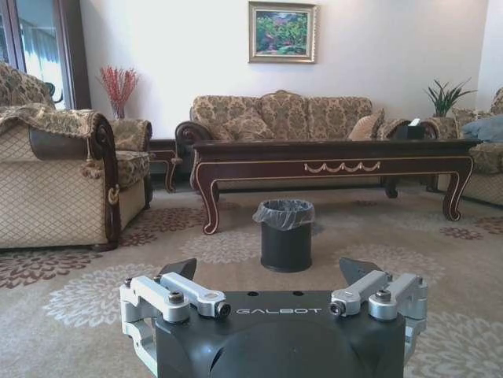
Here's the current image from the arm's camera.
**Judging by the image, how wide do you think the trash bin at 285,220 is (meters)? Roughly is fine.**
0.20 m

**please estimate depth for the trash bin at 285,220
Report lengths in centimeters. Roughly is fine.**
121 cm

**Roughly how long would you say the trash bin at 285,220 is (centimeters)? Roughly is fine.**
33 cm

